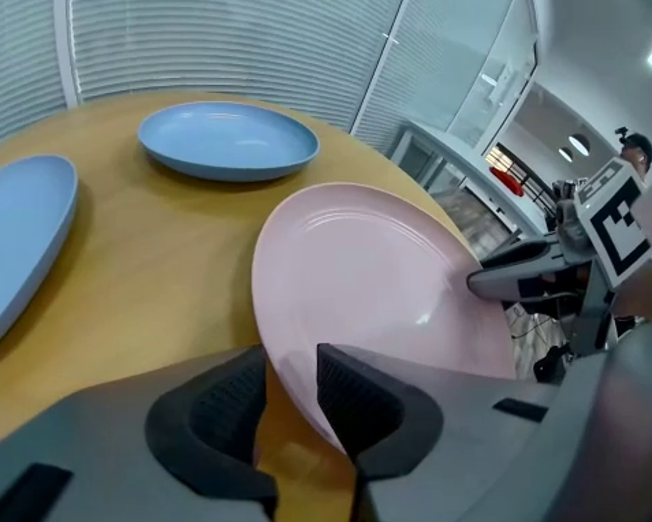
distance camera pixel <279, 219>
Around 14.4 centimeters

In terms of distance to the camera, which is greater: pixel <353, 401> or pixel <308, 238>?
Pixel <308, 238>

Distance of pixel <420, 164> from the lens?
Around 167.8 centimeters

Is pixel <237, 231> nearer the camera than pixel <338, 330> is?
Nope

